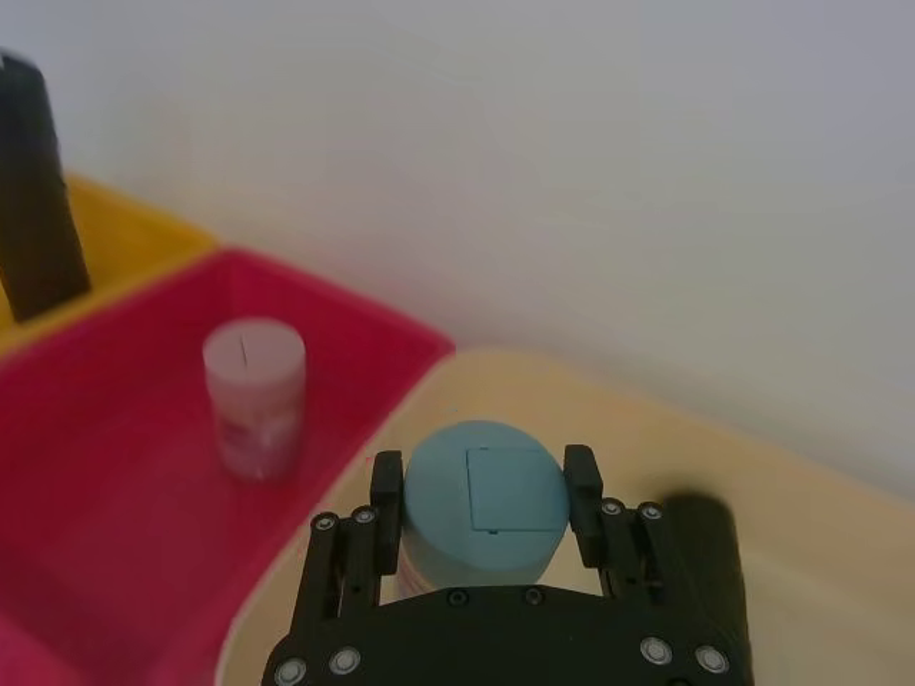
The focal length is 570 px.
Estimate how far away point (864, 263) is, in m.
0.30
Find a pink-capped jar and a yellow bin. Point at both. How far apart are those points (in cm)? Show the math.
Pink-capped jar: pixel (252, 356), depth ≈ 28.3 cm
Yellow bin: pixel (135, 243), depth ≈ 40.7 cm
Difference across the image ≈ 15.3 cm
Depth difference = 40.7 - 28.3 = 12.4 cm
Total distance = √(difference across the image² + depth difference²) = √(15.3² + 12.4²) = 19.7 cm
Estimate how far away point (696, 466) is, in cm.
33.6
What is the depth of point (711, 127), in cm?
30.1
